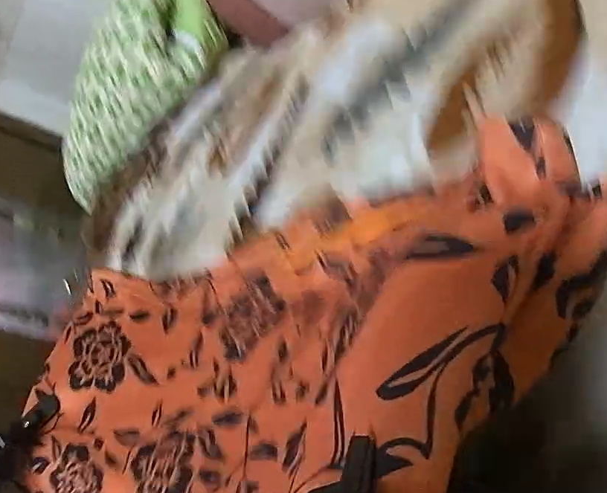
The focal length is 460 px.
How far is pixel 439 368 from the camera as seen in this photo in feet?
0.322

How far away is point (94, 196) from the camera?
837 millimetres

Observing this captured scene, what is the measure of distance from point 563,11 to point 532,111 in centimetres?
9.1

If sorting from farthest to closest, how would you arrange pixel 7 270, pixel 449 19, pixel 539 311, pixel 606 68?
pixel 7 270
pixel 449 19
pixel 606 68
pixel 539 311

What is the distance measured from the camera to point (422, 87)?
1.085 feet

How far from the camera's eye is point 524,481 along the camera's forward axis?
0.171 metres

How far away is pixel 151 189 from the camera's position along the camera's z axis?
70.3cm

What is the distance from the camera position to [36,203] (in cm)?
117.1

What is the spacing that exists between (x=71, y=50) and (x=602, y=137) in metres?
1.251

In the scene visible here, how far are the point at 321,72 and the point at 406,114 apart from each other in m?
0.157

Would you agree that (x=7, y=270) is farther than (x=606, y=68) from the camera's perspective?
Yes

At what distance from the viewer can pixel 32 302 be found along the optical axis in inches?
43.94

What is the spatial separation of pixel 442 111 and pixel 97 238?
75.4 cm

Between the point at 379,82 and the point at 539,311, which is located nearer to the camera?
the point at 539,311

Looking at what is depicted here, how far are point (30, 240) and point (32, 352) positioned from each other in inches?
12.08

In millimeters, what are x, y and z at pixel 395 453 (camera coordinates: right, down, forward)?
(19, 45, 91)

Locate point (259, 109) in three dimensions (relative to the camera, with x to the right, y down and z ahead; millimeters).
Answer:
(-58, -166, 537)

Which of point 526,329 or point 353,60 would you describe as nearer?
point 526,329

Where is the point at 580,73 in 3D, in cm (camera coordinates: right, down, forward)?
(16.0, -11.4, 22.8)

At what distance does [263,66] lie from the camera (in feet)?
1.925

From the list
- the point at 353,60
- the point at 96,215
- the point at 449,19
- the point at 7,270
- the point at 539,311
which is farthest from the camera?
the point at 7,270

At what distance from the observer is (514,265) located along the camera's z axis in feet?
0.359

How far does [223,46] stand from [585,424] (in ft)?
2.248
